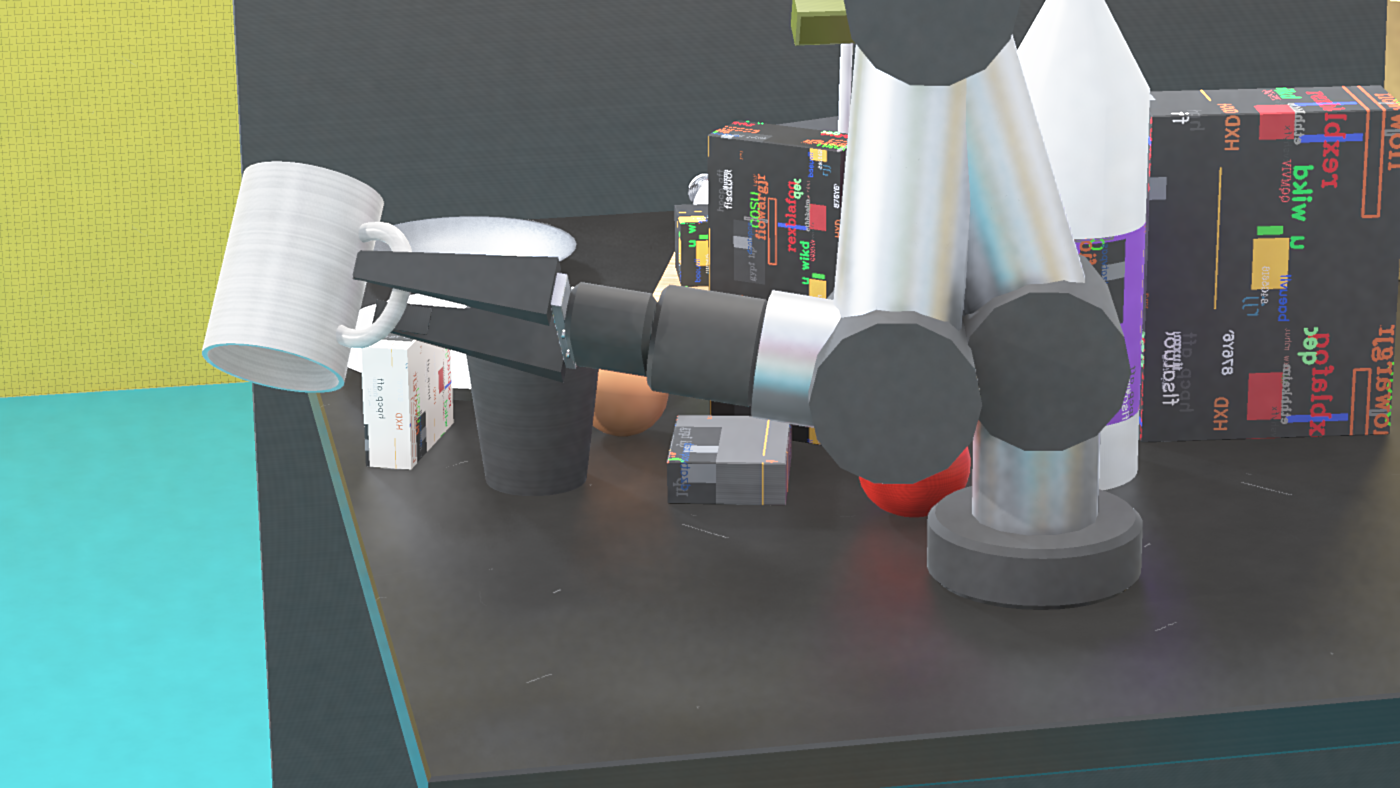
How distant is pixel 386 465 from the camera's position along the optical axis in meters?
2.127

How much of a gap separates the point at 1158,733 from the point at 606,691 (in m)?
0.280

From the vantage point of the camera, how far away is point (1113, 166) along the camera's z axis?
202.1cm

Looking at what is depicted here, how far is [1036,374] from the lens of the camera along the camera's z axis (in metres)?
1.870

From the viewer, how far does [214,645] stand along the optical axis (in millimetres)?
3956

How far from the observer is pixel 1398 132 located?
2112 mm

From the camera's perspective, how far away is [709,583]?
6.385 ft

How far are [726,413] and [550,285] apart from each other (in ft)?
1.184

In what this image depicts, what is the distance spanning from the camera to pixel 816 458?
214.0cm

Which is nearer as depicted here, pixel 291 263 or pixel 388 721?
pixel 291 263

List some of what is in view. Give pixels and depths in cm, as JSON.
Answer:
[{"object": "box", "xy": [404, 400], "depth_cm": 211.1}]

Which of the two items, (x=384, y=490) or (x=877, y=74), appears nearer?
(x=877, y=74)

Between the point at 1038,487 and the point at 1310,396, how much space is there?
322mm

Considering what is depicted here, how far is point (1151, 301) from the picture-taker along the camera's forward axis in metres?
2.133

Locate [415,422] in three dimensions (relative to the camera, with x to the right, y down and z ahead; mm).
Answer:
(-171, 17, 2127)

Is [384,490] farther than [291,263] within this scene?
Yes

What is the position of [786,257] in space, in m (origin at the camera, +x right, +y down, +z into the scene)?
(0.052, -0.082, 2.135)

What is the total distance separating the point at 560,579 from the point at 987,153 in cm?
33.8
